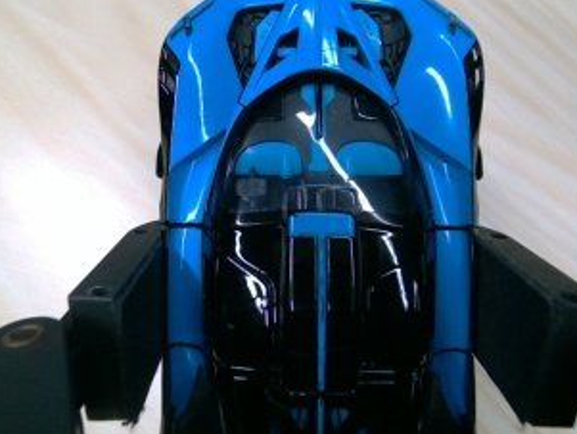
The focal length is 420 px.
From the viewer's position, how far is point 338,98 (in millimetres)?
78

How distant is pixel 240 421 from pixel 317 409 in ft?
0.05

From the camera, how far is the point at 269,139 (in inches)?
3.05

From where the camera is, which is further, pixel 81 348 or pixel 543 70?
pixel 543 70

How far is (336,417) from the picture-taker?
7.0 cm

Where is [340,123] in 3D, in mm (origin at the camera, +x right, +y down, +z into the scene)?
(10, -17, 78)

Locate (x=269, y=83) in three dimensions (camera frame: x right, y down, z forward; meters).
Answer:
(-0.004, -0.025, 0.077)

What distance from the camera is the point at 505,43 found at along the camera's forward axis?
196 mm

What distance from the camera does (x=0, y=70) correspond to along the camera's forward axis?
0.20m

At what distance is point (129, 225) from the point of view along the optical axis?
0.18 meters

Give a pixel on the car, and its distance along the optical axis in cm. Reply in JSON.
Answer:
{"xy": [317, 108], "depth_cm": 7.8}

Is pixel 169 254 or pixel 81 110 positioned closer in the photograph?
pixel 169 254

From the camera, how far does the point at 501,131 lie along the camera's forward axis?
18.7cm

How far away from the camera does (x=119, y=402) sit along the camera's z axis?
0.07 meters

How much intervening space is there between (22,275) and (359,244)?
0.17 metres

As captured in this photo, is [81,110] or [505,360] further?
[81,110]

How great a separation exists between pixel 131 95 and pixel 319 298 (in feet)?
0.54

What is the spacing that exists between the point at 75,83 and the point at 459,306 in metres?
0.20
